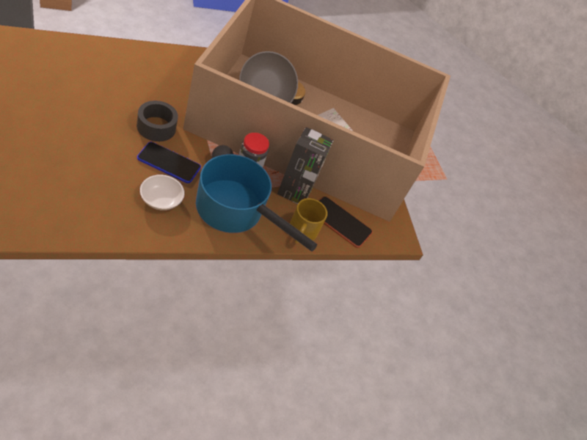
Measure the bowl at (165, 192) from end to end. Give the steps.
Actual size ≈ 10.3 cm
Opposite edges: (140, 189), (183, 195)
Size in pixels = √((183 - 140)² + (195 - 189)²) = 43 px
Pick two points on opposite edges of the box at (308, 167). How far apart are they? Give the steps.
Actual size ≈ 7.4 cm
Opposite edges: (290, 160), (318, 172)
Size in pixels = √((318 - 290)² + (172 - 160)²) = 30 px
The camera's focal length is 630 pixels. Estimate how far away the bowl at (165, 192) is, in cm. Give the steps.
Depth = focal length × actual size / size in pixels = 630 × 10.3 / 43 = 150.9 cm
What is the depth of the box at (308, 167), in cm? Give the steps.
Depth = focal length × actual size / size in pixels = 630 × 7.4 / 30 = 155.4 cm
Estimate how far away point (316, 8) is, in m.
3.85
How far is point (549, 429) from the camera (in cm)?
248.7
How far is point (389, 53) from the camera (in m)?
1.76
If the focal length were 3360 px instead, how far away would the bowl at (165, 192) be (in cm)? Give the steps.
Depth = focal length × actual size / size in pixels = 3360 × 10.3 / 43 = 804.8 cm
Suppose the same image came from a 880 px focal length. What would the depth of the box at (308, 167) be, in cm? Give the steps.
Depth = focal length × actual size / size in pixels = 880 × 7.4 / 30 = 217.1 cm
